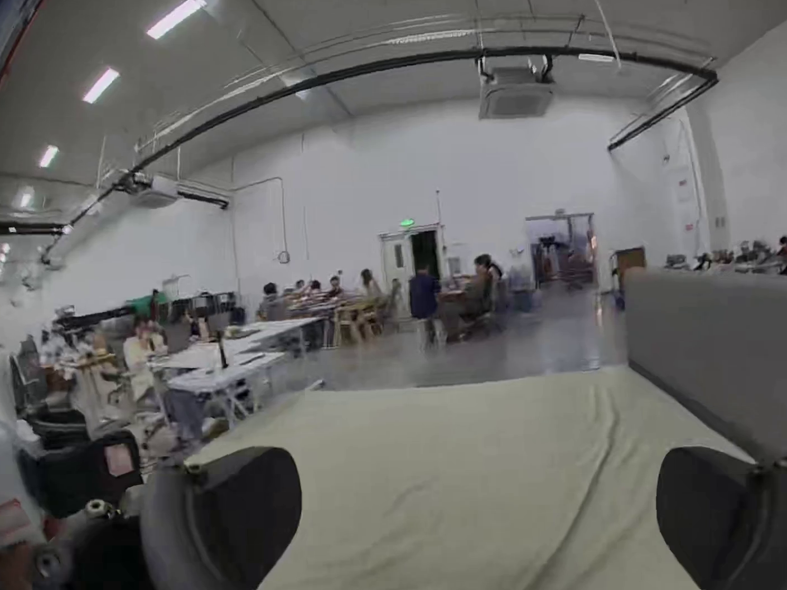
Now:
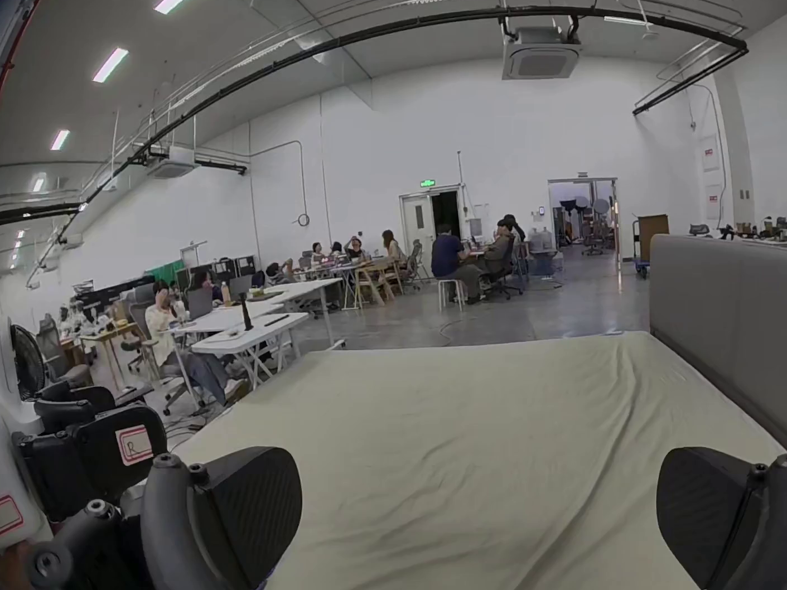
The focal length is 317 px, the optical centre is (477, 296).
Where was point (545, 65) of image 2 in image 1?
[520, 104]
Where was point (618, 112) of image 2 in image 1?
[592, 148]
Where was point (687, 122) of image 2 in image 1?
[661, 155]
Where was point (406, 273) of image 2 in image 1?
[385, 312]
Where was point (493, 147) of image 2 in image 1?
[471, 186]
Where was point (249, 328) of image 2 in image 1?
[226, 366]
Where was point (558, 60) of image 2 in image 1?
[532, 99]
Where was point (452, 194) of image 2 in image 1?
[430, 233]
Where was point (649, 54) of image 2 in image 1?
[622, 91]
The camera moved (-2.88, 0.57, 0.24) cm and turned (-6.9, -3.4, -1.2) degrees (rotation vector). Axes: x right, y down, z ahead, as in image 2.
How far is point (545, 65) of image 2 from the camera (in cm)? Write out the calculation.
Same point in image 1: (520, 104)
Lens distortion: too large to triangulate
Estimated depth: about 346.8 cm
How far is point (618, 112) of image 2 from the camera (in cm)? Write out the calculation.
Same point in image 1: (592, 148)
Lens distortion: too large to triangulate
Estimated depth: about 620.4 cm
